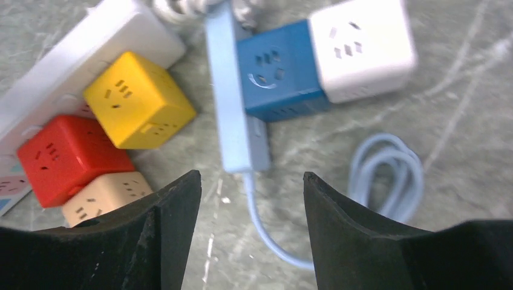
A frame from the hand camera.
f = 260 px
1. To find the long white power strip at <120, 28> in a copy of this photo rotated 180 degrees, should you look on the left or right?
right
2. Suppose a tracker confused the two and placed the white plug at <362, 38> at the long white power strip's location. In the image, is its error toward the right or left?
left
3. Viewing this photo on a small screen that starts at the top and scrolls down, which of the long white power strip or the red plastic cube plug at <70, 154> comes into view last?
the red plastic cube plug
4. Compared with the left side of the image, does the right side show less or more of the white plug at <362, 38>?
more
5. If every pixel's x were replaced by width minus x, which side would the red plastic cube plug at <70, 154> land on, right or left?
right
